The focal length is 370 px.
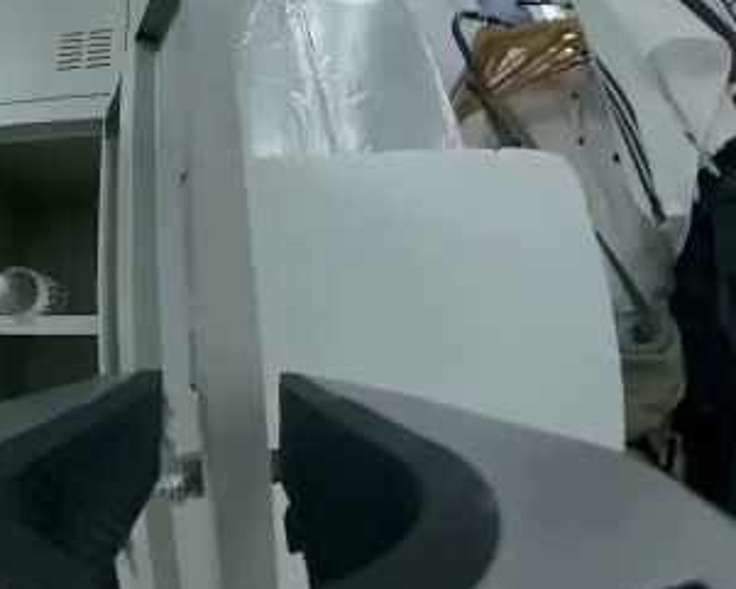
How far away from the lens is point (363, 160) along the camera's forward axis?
13.45 inches

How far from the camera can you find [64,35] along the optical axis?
0.850ft

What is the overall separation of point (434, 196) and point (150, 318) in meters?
0.285

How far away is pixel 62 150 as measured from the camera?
30.8 cm

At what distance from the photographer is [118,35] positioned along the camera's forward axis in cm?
29.0

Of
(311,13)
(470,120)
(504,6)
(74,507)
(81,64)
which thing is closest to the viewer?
(74,507)

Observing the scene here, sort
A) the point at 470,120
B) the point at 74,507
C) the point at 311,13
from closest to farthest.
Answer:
the point at 74,507 → the point at 311,13 → the point at 470,120

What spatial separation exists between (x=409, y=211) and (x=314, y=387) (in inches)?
10.71

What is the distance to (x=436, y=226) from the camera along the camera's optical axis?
36.8 centimetres

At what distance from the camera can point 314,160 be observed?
0.320 m

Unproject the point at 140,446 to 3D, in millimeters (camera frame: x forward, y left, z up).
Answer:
(95, 61, -49)

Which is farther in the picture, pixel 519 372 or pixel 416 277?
pixel 519 372

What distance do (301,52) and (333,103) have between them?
98 millimetres

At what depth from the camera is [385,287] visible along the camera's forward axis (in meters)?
0.341

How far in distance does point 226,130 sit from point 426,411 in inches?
4.14

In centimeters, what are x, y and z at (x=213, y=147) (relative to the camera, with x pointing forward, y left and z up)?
(10.9, 4.9, 4.8)

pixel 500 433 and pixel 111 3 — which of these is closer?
pixel 500 433

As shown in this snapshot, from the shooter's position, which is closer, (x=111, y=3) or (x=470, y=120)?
(x=111, y=3)

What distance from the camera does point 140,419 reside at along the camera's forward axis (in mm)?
94

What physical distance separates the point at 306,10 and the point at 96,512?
2.105 ft

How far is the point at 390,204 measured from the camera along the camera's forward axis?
349 millimetres

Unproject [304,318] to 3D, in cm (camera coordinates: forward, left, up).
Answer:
(30.9, 5.0, -2.1)

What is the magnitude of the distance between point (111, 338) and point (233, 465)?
23.9 centimetres
